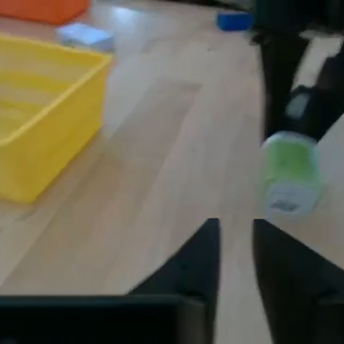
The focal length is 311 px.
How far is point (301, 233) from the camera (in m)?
0.19
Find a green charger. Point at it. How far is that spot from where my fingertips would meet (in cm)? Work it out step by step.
Where the fingertips would meet: pixel (234, 230), depth ≈ 11.0 cm
Green charger: pixel (290, 172), depth ≈ 15.1 cm
Ahead = object depth - fingertip depth = 15.1 - 11.0 = 4.1 cm
Right of the fingertips ≈ 3.1 cm
Down from the fingertips ≈ -2.1 cm
Distance = √(ahead² + right² + down²) = √(4.1² + 3.1² + (-2.1)²) = 5.6 cm
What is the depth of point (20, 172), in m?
0.16
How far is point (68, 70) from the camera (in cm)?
22.4
